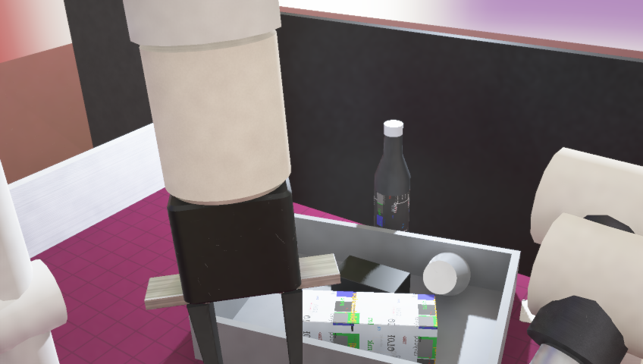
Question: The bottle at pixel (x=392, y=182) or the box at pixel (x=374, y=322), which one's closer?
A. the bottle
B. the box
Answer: B

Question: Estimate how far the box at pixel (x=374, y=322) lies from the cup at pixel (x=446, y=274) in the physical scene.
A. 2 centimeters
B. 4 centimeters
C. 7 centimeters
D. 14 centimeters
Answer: D

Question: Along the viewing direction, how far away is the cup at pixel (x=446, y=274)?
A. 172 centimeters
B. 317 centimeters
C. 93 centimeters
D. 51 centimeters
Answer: C

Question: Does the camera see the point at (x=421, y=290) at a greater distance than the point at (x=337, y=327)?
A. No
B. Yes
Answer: B

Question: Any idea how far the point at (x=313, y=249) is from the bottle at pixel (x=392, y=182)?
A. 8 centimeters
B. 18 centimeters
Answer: B

